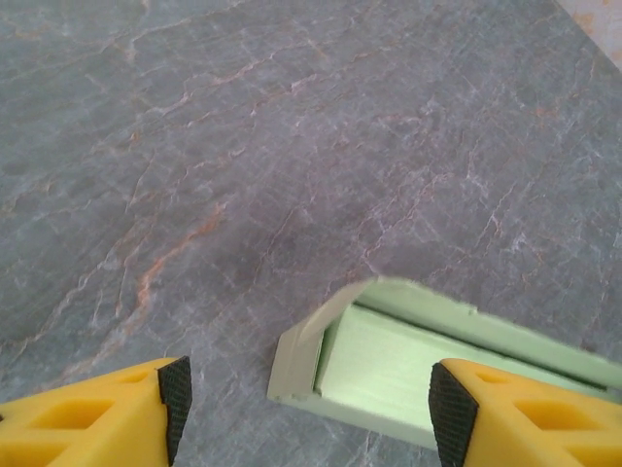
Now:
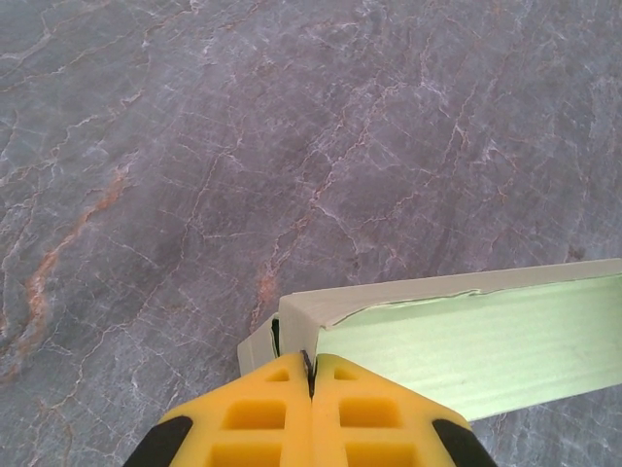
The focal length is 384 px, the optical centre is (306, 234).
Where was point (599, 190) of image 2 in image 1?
[617, 294]
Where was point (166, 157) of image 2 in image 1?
[255, 202]
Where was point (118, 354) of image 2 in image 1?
[193, 349]
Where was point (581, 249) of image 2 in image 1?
[594, 345]
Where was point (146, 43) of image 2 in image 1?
[254, 112]
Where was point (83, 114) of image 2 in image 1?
[200, 159]
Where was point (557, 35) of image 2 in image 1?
[593, 153]
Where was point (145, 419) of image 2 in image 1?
[205, 405]
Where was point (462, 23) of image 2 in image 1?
[509, 131]
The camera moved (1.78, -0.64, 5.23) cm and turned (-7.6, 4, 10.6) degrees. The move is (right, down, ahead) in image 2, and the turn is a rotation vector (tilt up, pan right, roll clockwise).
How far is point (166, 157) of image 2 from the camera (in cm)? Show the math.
Same point in image 1: (255, 202)
Lens distortion: small
Without the rotation = (255, 202) rotated by (7.6, -4, -10.6) degrees = (216, 162)
Disparity in x = 216 - 166 = 50 px
Pixels from centre = 216 - 306 = -90 px
Depth = (focal length * move right - pixels from centre * move ahead) / disparity = (384 * 1.78 - (-90) * 5.23) / 50 = (683.52 - (-470.7)) / 50 = 1154.22 / 50 = 23.1 cm
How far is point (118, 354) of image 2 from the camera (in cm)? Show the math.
Same point in image 1: (193, 349)
Lens distortion: small
Without the rotation = (193, 349) rotated by (7.6, -4, -10.6) degrees = (186, 318)
Disparity in x = 186 - 118 = 68 px
Pixels from centre = 186 - 306 = -120 px
Depth = (focal length * move right - pixels from centre * move ahead) / disparity = (384 * 1.78 - (-120) * 5.23) / 68 = (683.52 - (-627.6)) / 68 = 1311.12 / 68 = 19.3 cm
